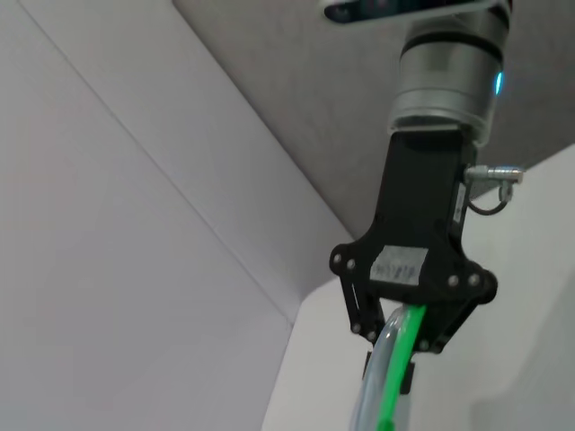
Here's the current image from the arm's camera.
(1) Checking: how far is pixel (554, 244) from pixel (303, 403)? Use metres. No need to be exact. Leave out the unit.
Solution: 0.30
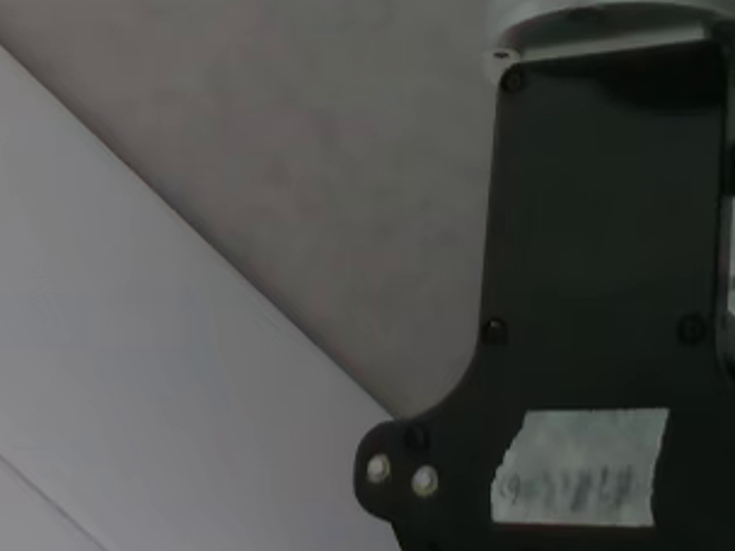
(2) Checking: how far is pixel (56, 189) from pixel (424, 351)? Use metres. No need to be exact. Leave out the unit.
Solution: 0.30
